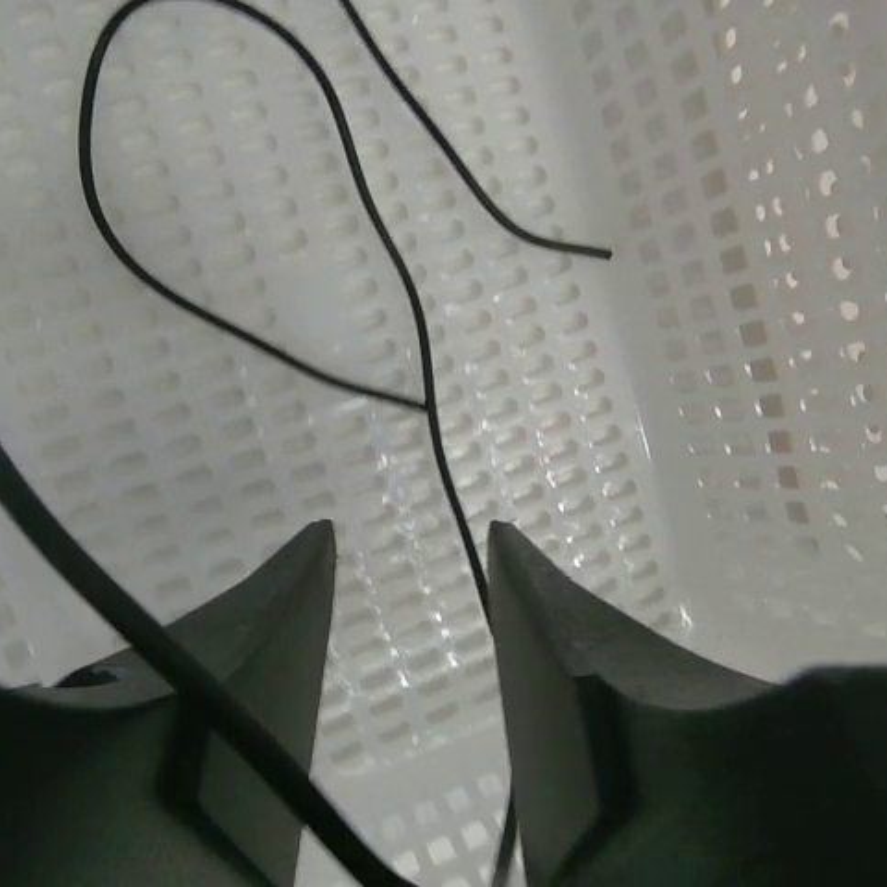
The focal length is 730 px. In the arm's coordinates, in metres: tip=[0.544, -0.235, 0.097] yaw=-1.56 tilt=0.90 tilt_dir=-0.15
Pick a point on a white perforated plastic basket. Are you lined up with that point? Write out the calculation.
White perforated plastic basket: pixel (738, 420)
Spot straight below the gripper: (363, 510)
Error right in the image: about 0.108 m
Error up in the image: about 0.027 m
Image right, in the arm's axes = (cos(yaw), sin(yaw)) = (cos(-1.56), sin(-1.56)) = (0.011, -1.000)
Image up, in the arm's axes = (-sin(yaw), cos(yaw)) = (1.000, 0.011)
Move = error right * image right + error up * image up = 0.108 * (0.011, -1.000) + 0.027 * (1.000, 0.011) = (0.028, -0.108) m
Goal = tip + move = (0.544, -0.235) + (0.028, -0.108) = (0.572, -0.343) m
Distance to move = sqrt(0.028^2 + (-0.108)^2) = 0.112 m
Lined up (within 0.02 m)? 0.112 >= 0.02, so no
